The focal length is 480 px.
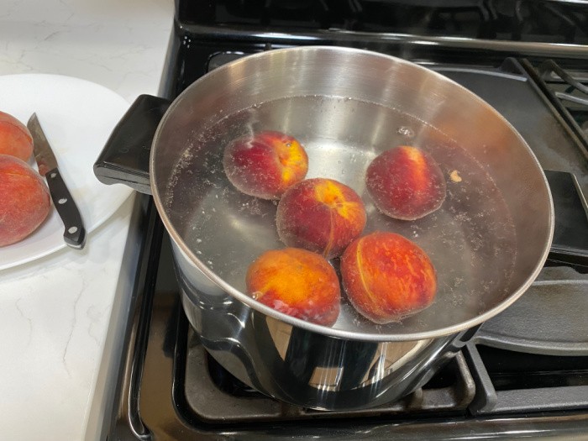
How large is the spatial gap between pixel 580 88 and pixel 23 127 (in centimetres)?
77

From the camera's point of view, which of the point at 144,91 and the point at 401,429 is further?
the point at 144,91

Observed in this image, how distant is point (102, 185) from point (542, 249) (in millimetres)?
440

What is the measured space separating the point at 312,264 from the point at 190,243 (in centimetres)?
13

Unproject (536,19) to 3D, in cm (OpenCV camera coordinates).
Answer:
(39, -32, 77)

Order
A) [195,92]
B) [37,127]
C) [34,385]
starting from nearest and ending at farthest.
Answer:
[34,385] → [195,92] → [37,127]

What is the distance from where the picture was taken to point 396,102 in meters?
0.59

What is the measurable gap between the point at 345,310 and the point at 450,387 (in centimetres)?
13

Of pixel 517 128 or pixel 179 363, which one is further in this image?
pixel 517 128

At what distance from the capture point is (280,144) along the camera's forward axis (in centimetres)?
52

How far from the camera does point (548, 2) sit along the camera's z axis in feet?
2.46

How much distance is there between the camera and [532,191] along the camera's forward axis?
0.47 meters

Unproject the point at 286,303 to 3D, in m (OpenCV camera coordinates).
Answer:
(-0.01, 0.06, 0.37)

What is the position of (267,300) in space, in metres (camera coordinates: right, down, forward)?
(-0.02, 0.06, 0.37)

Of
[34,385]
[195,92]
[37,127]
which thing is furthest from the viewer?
[37,127]

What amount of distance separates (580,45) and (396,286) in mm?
664

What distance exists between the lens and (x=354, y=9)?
74 centimetres

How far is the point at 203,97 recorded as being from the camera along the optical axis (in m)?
0.51

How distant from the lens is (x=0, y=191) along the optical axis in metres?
0.45

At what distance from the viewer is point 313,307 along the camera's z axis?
14.6 inches

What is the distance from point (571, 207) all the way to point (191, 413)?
1.46ft

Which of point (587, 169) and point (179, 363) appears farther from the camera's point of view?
point (587, 169)

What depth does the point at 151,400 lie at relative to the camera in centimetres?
41
